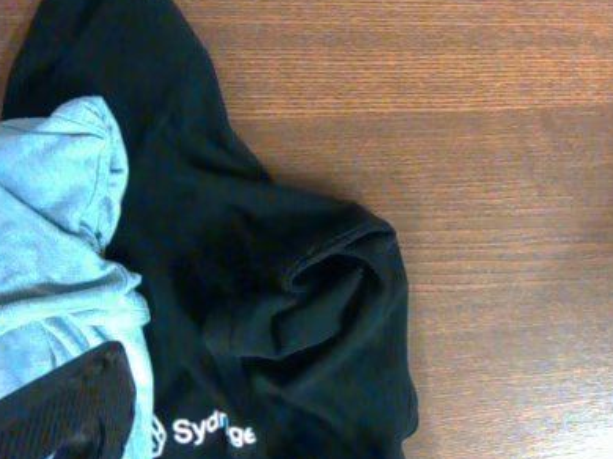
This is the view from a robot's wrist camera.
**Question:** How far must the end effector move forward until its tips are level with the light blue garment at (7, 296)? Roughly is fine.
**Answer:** 12 centimeters

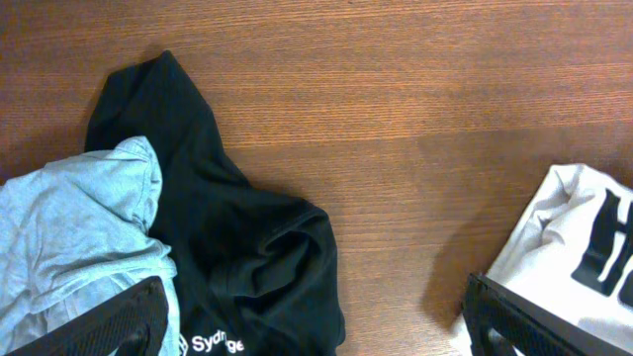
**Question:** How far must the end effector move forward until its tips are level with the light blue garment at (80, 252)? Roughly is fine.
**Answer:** 12 centimeters

